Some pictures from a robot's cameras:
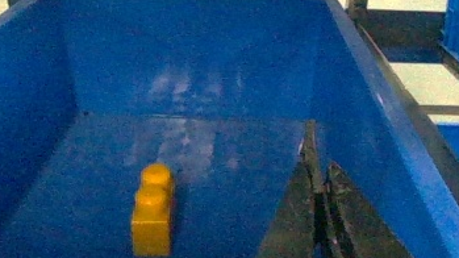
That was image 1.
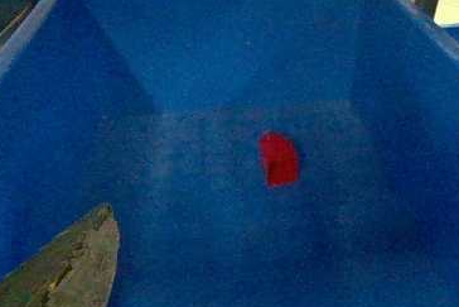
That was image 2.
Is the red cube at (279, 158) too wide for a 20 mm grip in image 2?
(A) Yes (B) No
(A)
